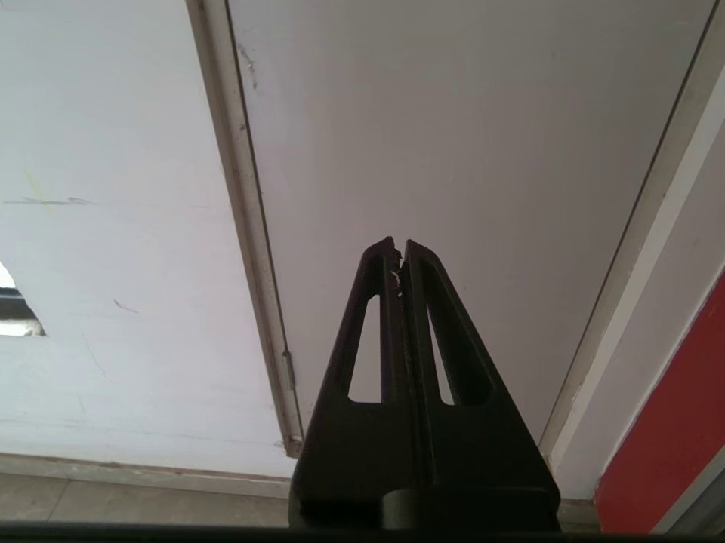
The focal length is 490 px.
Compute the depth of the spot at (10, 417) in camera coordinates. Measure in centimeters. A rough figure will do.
approx. 103 cm
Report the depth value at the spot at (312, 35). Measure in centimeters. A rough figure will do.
approx. 57 cm
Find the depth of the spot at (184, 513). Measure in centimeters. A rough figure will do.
approx. 106 cm
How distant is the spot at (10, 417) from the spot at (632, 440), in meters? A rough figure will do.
approx. 1.25 m
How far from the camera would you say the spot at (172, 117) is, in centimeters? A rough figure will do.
approx. 62 cm
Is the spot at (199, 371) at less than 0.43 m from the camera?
no
